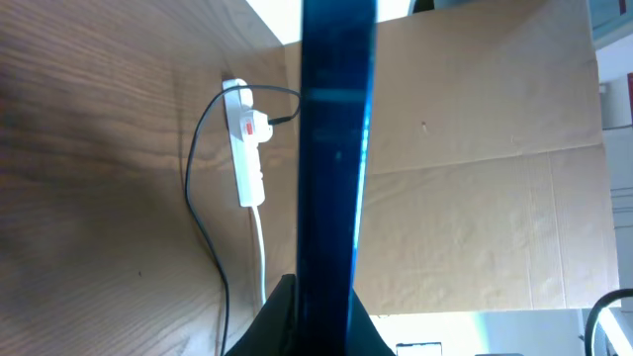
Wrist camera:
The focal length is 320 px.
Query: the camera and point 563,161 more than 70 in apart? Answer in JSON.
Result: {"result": false}
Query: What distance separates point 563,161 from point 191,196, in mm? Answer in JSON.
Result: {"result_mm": 903}
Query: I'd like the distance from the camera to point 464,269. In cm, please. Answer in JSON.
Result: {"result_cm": 89.5}
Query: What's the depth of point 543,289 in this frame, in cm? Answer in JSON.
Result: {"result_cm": 85.3}
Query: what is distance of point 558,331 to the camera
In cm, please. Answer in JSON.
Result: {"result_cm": 290.4}
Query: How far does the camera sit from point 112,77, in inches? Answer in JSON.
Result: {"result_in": 11.4}
